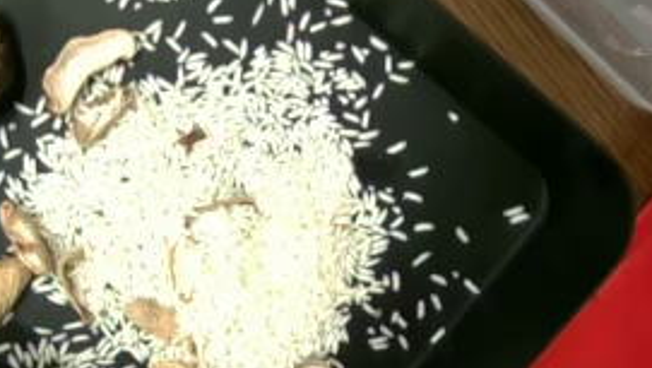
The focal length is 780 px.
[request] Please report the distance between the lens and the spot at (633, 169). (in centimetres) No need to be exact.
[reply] 28 cm
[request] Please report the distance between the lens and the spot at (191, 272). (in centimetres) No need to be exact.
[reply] 26 cm
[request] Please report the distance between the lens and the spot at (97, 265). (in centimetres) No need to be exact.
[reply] 25 cm
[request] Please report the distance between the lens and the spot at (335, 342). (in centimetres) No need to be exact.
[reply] 27 cm
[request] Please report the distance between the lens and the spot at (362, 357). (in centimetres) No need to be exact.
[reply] 27 cm
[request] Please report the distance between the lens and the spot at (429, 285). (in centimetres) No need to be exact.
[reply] 27 cm
